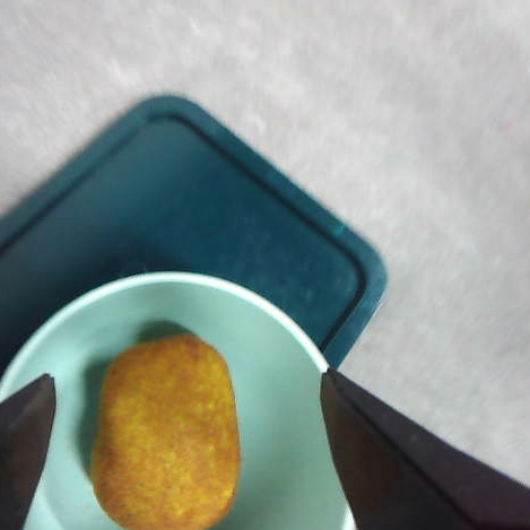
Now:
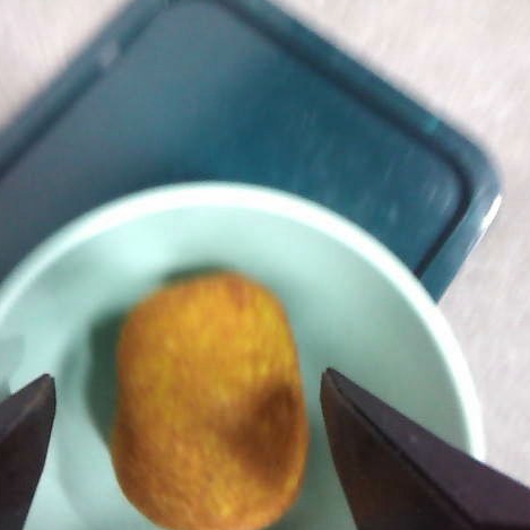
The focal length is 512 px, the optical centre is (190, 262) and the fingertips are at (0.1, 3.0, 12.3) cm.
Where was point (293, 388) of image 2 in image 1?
[231, 421]
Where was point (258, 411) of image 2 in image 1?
[206, 437]
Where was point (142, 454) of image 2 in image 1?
[119, 468]
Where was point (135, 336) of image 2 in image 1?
[117, 377]
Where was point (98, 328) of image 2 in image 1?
[85, 372]
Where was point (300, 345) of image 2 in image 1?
[236, 389]
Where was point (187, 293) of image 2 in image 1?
[157, 347]
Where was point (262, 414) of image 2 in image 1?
[209, 439]
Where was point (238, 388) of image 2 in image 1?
[192, 419]
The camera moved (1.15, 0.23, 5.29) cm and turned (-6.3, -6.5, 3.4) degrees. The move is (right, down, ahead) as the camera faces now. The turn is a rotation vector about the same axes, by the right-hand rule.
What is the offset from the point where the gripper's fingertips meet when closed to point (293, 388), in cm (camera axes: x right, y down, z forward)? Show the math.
In image 1: (231, 421)
Lens distortion: small
Without the rotation = (231, 421) rotated by (6.3, 6.5, -3.4) degrees = (296, 359)
Disparity in y = 359 - 388 = -29 px
Pixels from centre = 359 - 262 = 97 px
Depth = (focal length × move down - pixels from centre × move ahead) / disparity = (512 × 0.23 - 97 × 5.29) / (-29) = (117.76 - 513.13) / (-29) = -395.37 / (-29) = 13.6 cm
Right of the camera = (x - centre x) × depth / focal length = (293 - 190) × 13.6 / 512 = 2.7 cm
Down from the camera = (y - centre y) × depth / focal length = (388 - 262) × 13.6 / 512 = 3.3 cm
Offset = (right, down, depth) - fingertips = (2.7, 3.3, 13.6) - (0.1, 3.0, 12.3) = (2.6, 0.3, 1.3) cm
Is that point where the fingertips would close? maybe
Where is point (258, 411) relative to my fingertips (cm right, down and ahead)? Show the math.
In image 1: (206, 437)
Lens distortion: small
Without the rotation = (206, 437) rotated by (6.3, 6.5, -3.4) degrees = (272, 375)
Disparity in y = 375 - 411 = -36 px
Pixels from centre = 375 - 262 = 113 px
Depth = (focal length × move down - pixels from centre × move ahead) / disparity = (512 × 0.23 - 113 × 5.29) / (-36) = (117.76 - 597.77) / (-36) = -480.01 / (-36) = 13.3 cm
Right of the camera = (x - centre x) × depth / focal length = (258 - 190) × 13.3 / 512 = 1.8 cm
Down from the camera = (y - centre y) × depth / focal length = (411 - 262) × 13.3 / 512 = 3.9 cm
Offset = (right, down, depth) - fingertips = (1.8, 3.9, 13.3) - (0.1, 3.0, 12.3) = (1.7, 0.9, 1.0) cm
Is that point where the fingertips would close? maybe
